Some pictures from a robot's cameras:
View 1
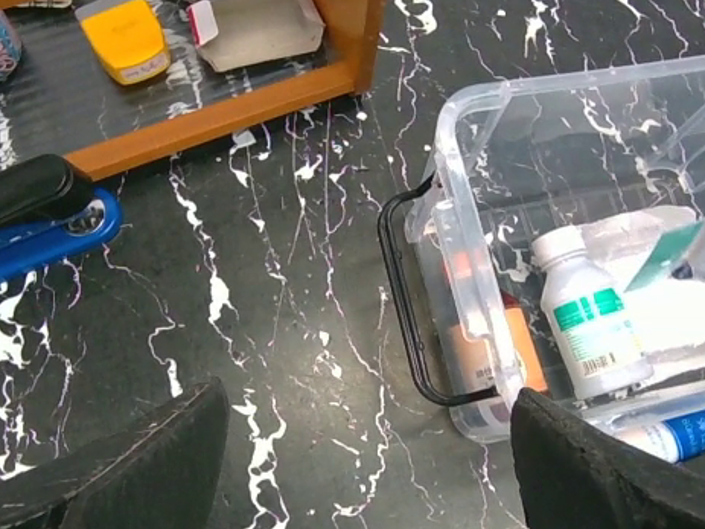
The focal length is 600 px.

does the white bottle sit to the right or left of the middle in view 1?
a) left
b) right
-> b
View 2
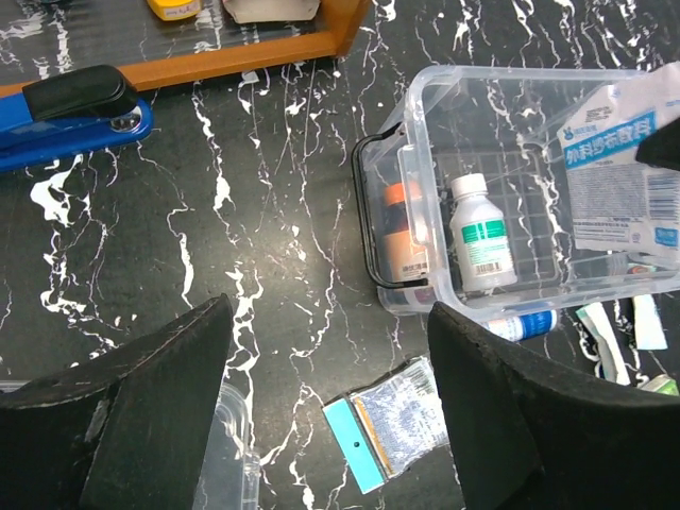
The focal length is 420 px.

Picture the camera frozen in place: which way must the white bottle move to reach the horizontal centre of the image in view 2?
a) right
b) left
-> b
